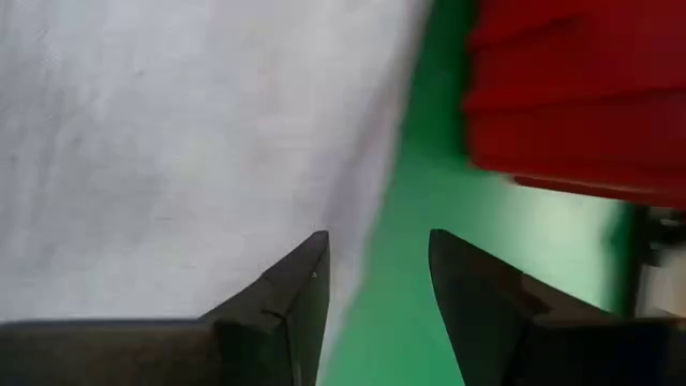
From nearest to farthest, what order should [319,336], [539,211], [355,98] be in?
[319,336], [355,98], [539,211]

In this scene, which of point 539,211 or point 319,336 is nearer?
point 319,336

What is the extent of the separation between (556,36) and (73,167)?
0.615ft

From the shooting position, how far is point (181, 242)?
0.465ft

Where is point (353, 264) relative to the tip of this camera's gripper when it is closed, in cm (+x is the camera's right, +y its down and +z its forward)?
(-0.4, 1.7, 6.9)

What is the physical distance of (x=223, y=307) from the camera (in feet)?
0.20

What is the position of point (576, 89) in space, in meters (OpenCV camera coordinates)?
(0.087, -0.039, 0.128)

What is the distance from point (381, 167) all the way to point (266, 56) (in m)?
0.08

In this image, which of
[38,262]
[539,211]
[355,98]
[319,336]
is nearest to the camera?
[319,336]

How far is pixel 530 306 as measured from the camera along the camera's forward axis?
61 mm

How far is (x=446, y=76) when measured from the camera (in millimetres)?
190

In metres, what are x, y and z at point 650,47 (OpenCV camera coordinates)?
(0.096, -0.046, 0.108)

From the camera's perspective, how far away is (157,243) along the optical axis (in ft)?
0.45

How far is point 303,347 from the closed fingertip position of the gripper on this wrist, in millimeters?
45

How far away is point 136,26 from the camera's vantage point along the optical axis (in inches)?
4.89

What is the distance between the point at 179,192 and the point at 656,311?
391 millimetres

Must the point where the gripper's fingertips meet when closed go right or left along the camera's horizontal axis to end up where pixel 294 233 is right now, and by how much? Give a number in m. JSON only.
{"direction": "left", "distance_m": 0.032}

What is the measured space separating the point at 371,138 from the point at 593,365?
0.14 m

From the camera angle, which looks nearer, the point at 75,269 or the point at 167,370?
the point at 167,370

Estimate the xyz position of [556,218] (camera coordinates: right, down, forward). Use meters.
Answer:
(0.155, 0.017, 0.249)

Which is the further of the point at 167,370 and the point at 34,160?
the point at 34,160

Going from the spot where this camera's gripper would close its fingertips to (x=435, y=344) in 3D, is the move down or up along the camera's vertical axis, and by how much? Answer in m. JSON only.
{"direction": "down", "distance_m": 0.073}

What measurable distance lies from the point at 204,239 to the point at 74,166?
0.05 meters

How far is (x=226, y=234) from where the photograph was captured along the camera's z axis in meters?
0.15

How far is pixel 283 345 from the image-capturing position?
5.5 centimetres

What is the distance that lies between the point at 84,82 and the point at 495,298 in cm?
14.4

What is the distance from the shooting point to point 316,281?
8.0 centimetres
